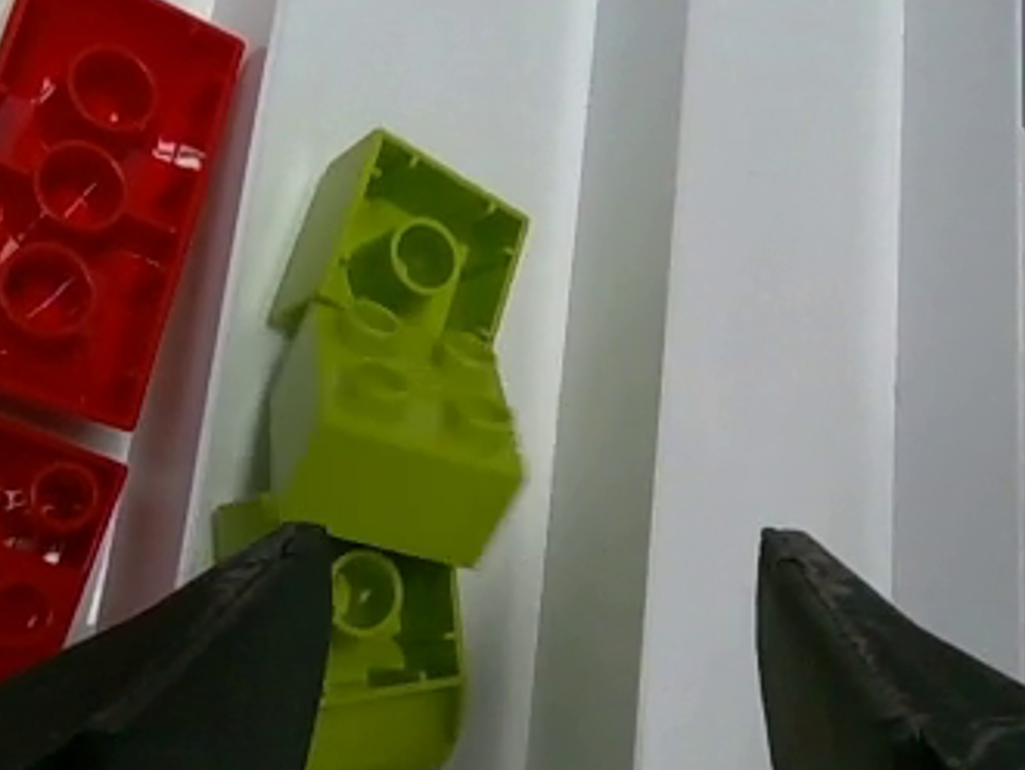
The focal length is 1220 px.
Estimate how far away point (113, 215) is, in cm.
17.0
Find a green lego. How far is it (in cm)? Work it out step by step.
Pixel: (408, 237)
Edges: (304, 220), (504, 296)
Size in pixels = √((504 − 304)² + (296 − 220)²) = 214 px
Real size ≈ 3.6 cm
Distance from the camera = focal length × real size / size in pixels = 1220 × 3.6 / 214 = 20.5 cm
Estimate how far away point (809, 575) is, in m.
0.124
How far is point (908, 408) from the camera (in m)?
0.299
